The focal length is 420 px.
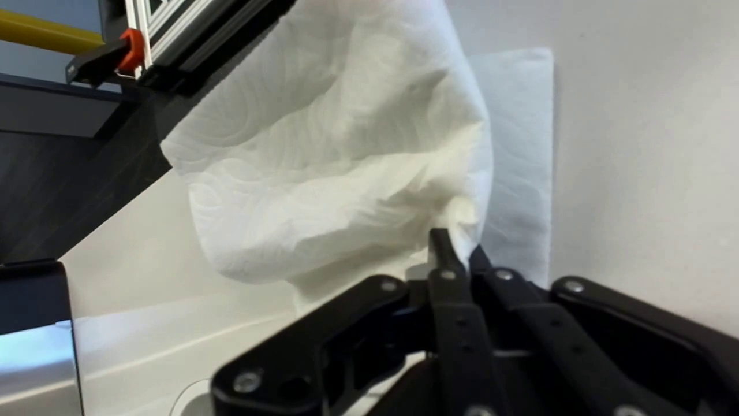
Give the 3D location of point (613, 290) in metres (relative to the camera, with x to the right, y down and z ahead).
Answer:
(0.067, 0.023, 0.119)

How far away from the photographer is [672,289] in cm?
13.9

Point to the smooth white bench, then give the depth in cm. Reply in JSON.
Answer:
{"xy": [646, 173], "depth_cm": 14.3}

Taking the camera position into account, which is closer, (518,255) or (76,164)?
(518,255)

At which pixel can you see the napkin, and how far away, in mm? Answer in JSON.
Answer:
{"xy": [369, 144], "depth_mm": 174}

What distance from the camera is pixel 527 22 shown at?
0.17m

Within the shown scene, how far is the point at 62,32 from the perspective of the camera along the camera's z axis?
1003 mm

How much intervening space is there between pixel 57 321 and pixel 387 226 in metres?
0.56

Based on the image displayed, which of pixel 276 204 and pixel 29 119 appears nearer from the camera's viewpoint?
pixel 276 204

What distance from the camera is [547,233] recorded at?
0.526 ft

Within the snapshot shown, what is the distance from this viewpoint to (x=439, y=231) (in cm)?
16.0

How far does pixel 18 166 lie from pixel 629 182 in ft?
19.82

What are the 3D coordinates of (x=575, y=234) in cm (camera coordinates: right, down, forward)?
(7.6, 0.9, 15.7)

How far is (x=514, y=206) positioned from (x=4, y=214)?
6.72m

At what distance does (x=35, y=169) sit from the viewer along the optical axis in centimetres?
430.9

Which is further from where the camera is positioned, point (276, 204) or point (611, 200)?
point (276, 204)

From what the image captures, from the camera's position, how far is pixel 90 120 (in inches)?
112.66

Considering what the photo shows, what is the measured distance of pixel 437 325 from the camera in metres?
0.10

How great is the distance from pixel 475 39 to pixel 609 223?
9.2 centimetres
